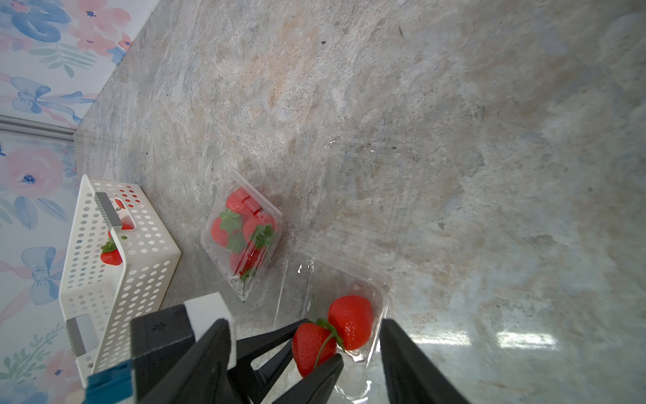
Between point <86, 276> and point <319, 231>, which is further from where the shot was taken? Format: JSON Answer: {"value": "point <86, 276>"}
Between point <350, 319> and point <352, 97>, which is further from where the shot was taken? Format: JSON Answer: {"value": "point <352, 97>"}
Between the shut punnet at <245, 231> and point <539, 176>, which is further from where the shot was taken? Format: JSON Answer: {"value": "shut punnet at <245, 231>"}
